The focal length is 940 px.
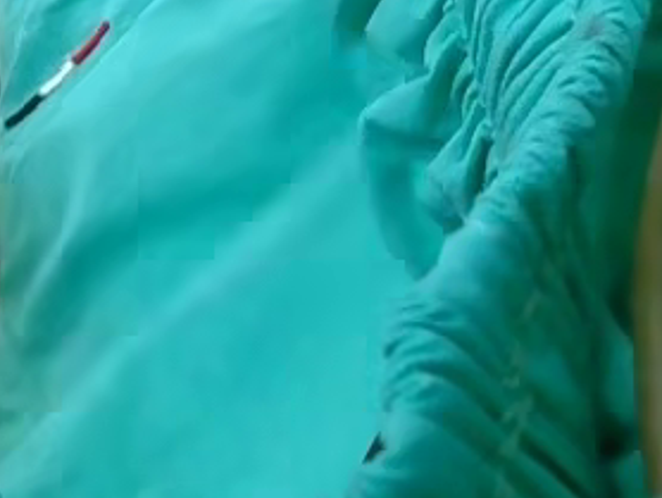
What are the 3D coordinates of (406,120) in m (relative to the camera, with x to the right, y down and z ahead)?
(0.012, -0.020, 0.147)

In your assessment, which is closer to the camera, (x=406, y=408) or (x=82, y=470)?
(x=406, y=408)

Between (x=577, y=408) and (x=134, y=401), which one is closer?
(x=577, y=408)

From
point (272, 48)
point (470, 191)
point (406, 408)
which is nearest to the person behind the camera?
point (406, 408)

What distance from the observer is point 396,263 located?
0.143 m

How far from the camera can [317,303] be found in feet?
0.486

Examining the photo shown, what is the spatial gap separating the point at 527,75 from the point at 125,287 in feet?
0.305

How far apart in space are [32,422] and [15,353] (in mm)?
14

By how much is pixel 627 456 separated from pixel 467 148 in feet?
0.175

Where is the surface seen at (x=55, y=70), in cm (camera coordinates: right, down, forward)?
(-6.1, -4.0, 21.5)

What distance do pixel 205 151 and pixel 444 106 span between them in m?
0.051

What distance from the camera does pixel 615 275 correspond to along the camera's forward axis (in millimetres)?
104

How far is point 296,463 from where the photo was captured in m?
0.135

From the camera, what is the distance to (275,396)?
143mm

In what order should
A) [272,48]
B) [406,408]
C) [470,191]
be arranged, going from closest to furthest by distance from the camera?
[406,408] < [470,191] < [272,48]

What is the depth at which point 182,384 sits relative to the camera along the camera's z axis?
152mm

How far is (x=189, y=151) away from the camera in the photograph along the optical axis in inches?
6.95

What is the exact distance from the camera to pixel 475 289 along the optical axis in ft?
0.315

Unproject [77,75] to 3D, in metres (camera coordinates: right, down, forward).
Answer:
(-0.054, -0.038, 0.209)

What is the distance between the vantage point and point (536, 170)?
9.9cm

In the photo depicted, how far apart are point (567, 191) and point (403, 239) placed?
4.6 centimetres

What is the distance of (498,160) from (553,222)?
1.14 inches

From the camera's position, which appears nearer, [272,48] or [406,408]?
[406,408]
